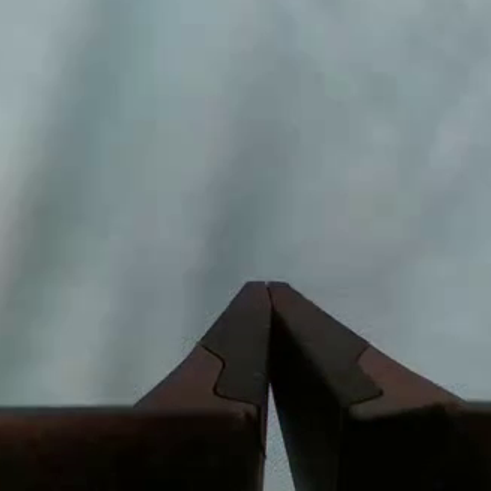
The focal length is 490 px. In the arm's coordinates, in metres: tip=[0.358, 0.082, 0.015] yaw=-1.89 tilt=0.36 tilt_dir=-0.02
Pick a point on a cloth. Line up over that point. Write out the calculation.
Cloth: pixel (270, 258)
Spot straight below the gripper: (276, 292)
Gap right in the picture ~ -0.002 m
Gap up in the picture ~ 0.009 m
Picture right, in the arm's axes = (cos(yaw), sin(yaw)) = (cos(-1.89), sin(-1.89)) = (-0.314, -0.949)
Picture up, in the arm's axes = (-sin(yaw), cos(yaw)) = (0.949, -0.314)
Move = gap right * picture right + gap up * picture up = -0.002 * (-0.314, -0.949) + 0.009 * (0.949, -0.314) = (0.009, -0.001) m
New position = tip + move = (0.358, 0.082) + (0.009, -0.001) = (0.367, 0.081) m
Length of the move = sqrt(0.009**2 + (-0.001)**2) = 0.009 m
Already lined up (within 0.02 m)? 0.009 < 0.02, so yes
